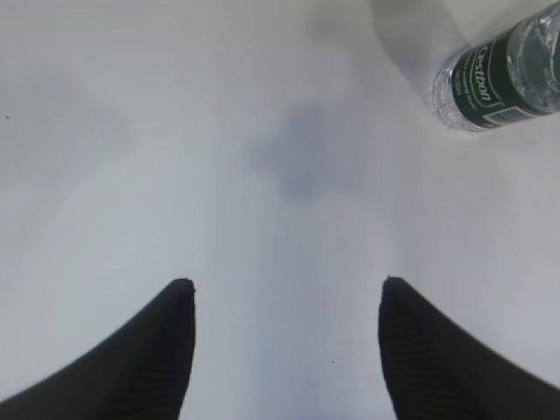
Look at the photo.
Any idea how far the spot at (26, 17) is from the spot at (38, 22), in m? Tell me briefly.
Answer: 0.007 m or so.
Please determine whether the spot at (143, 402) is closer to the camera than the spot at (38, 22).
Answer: Yes
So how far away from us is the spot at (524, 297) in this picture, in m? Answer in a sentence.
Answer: That's 0.328 m.
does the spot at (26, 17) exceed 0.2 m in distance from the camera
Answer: Yes
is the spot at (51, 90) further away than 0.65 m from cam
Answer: No
